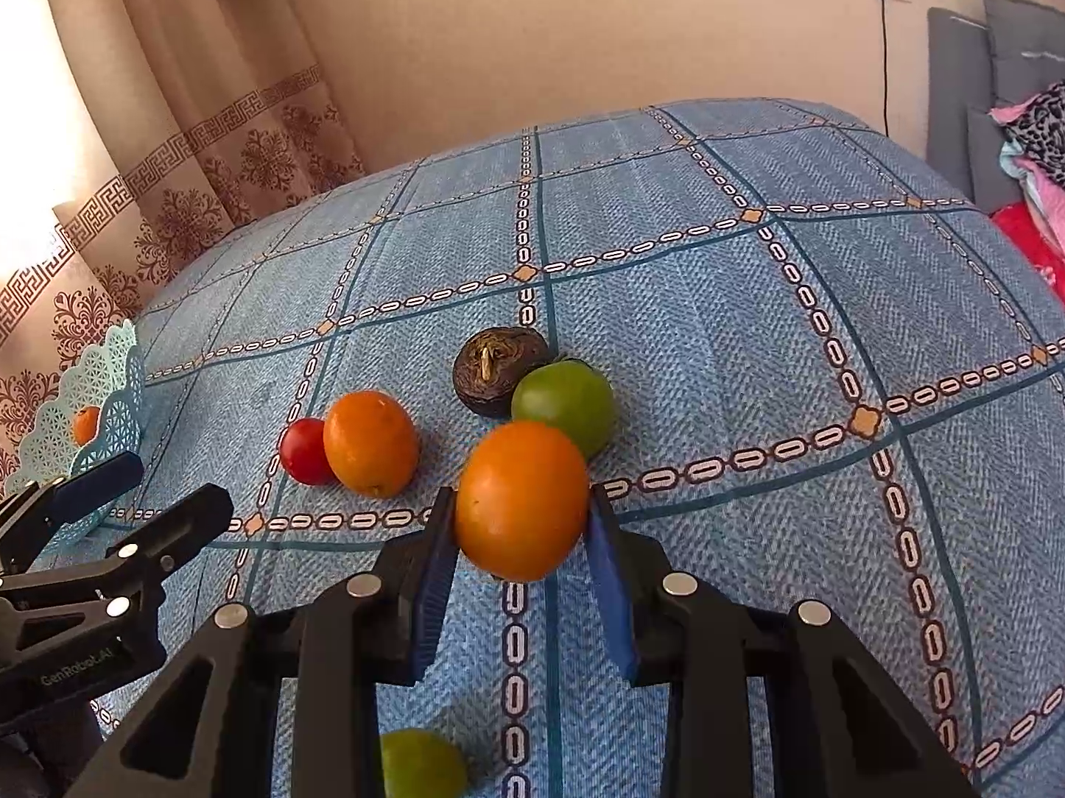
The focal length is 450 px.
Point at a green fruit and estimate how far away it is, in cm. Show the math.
Location: (564, 394)
Endpoints: (524, 377), (613, 427)
Size in pixels = sqrt((613 - 524)^2 + (427 - 377)^2) = 102 px
Physical size: about 3.4 cm
Depth = focal length * physical size / size in pixels = 450 * 3.4 / 102 = 15.0 cm
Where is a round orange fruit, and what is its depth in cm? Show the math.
Location: (524, 484)
Endpoints: (515, 581), (529, 421)
Size in pixels = sqrt((529 - 515)^2 + (581 - 421)^2) = 161 px
Physical size: about 4.2 cm
Depth = focal length * physical size / size in pixels = 450 * 4.2 / 161 = 11.7 cm
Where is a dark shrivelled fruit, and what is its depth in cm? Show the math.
Location: (490, 364)
Endpoints: (466, 405), (526, 327)
Size in pixels = sqrt((526 - 466)^2 + (405 - 327)^2) = 98 px
Physical size: about 4.0 cm
Depth = focal length * physical size / size in pixels = 450 * 4.0 / 98 = 18.4 cm
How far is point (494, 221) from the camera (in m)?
0.28
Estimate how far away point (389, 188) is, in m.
0.40
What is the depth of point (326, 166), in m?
1.00
